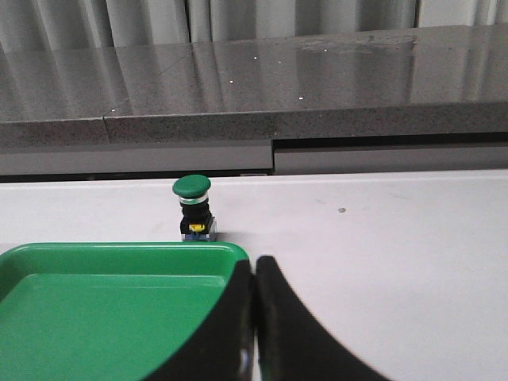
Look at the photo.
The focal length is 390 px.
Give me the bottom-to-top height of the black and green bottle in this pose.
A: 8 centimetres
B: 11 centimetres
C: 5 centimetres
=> A
